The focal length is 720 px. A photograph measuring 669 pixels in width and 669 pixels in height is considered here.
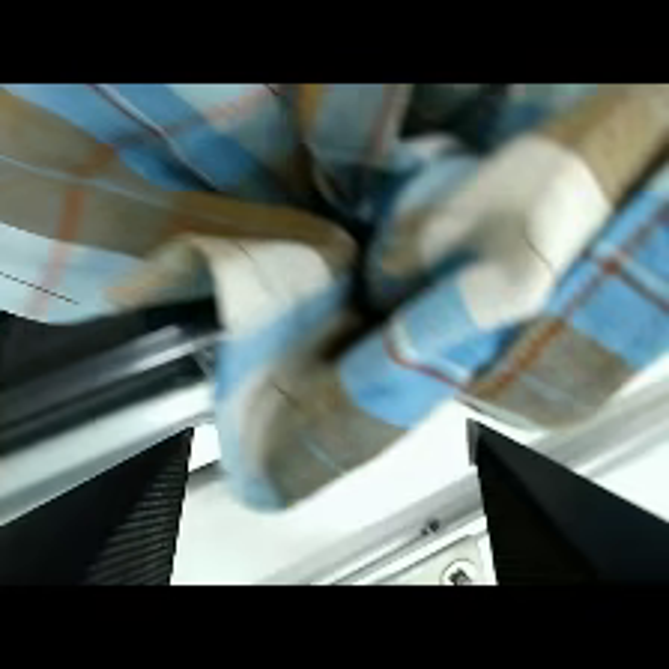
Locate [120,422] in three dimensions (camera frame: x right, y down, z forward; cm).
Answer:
(-7.3, 2.9, 27.3)

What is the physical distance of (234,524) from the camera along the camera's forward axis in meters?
0.296

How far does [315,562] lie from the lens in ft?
1.036

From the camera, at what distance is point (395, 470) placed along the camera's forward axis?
0.314 metres

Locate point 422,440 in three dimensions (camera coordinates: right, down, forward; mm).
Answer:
(49, 42, 316)

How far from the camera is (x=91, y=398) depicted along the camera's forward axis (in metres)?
0.266

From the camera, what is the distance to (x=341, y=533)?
0.315 meters

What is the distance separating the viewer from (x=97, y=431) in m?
0.271

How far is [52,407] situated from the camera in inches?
10.32

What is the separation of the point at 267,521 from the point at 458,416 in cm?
9.6

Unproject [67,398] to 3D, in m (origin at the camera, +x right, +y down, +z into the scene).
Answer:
(-0.090, 0.019, 0.263)

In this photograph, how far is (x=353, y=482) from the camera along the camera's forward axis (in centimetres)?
30.8

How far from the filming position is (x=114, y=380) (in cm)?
26.7
